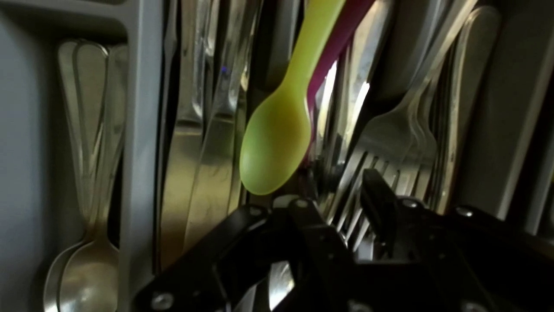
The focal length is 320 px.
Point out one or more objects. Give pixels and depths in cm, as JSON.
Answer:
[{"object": "yellow spoon", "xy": [275, 143], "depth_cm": 16.2}, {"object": "utensil holder", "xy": [137, 130], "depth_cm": 15.1}]

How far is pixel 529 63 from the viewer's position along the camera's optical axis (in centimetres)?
14.9

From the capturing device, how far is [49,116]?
175 millimetres

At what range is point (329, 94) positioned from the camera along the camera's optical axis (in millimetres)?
166

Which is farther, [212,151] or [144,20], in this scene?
[212,151]

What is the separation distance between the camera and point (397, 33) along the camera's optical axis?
159 millimetres

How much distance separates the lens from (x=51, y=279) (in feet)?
0.587

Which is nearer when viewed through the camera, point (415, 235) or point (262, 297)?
point (415, 235)

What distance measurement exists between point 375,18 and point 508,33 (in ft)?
0.226

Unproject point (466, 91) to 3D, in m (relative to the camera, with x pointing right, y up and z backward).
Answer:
(0.100, 0.035, -0.169)

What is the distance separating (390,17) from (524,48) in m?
0.065

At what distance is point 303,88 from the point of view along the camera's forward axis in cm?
15.6

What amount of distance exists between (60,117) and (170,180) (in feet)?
0.240

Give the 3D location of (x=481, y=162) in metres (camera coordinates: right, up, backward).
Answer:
(0.108, -0.003, -0.169)

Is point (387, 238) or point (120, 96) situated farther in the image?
point (120, 96)

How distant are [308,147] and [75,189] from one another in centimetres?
13.9

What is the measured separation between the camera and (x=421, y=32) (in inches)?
5.63

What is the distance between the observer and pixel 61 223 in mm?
191
